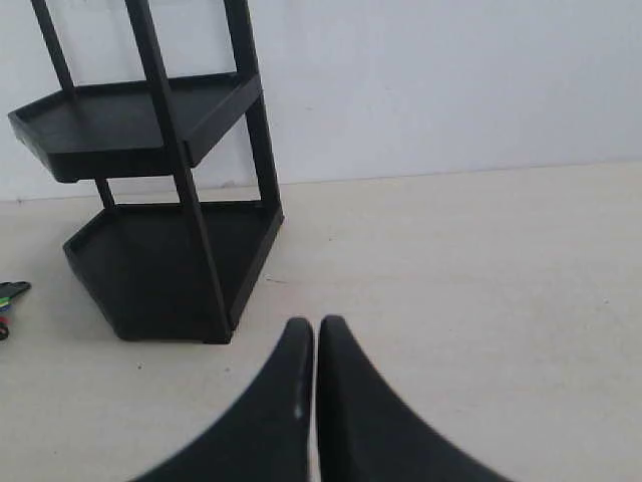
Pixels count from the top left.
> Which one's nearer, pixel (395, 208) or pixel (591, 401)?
Pixel (591, 401), it seems.
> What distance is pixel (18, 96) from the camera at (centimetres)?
71.1 centimeters, roughly.
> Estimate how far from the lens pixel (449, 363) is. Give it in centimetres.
Estimated at 37.1 centimeters.
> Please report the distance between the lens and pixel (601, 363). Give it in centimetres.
Its depth is about 35.5 centimeters.
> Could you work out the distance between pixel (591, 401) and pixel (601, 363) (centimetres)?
approx 3.9 centimeters
